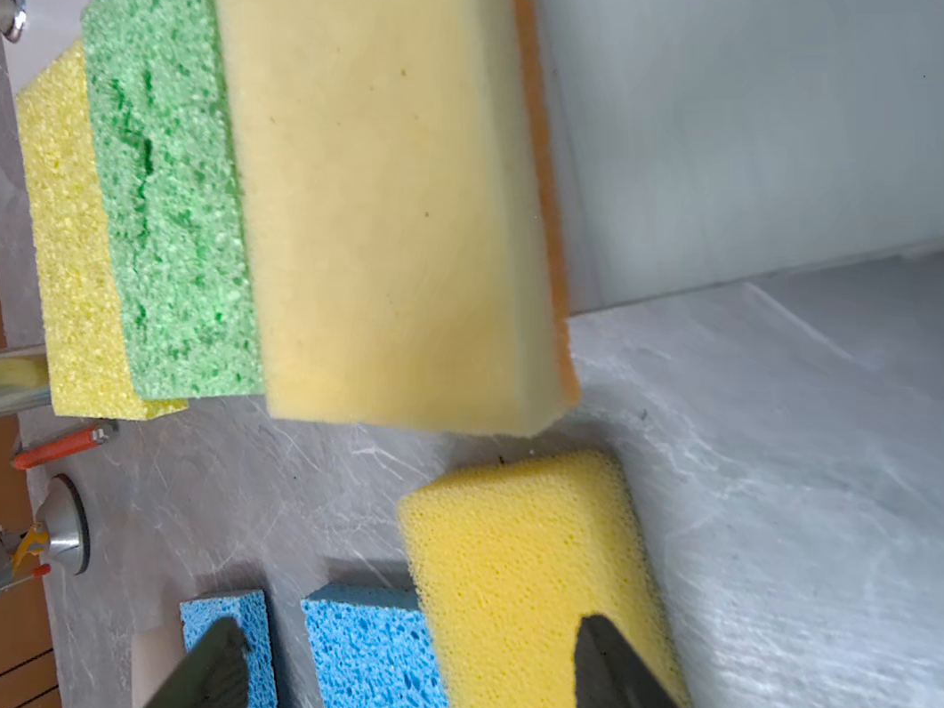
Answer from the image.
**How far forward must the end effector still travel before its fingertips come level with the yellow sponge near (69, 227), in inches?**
6 in.

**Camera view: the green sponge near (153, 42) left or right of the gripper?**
Left.

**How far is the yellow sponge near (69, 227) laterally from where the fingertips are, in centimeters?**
Left by 12 cm.

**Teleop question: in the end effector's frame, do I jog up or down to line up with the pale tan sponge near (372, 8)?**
Up.

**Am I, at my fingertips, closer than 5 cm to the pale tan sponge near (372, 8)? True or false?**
False.

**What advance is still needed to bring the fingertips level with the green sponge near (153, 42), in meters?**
0.11 m.

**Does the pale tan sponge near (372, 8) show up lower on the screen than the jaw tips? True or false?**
False.

